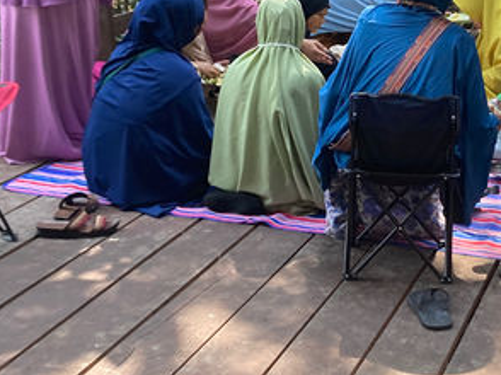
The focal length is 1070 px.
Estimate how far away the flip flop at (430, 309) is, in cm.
351.8
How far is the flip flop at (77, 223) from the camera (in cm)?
417.2
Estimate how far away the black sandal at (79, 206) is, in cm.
432.8
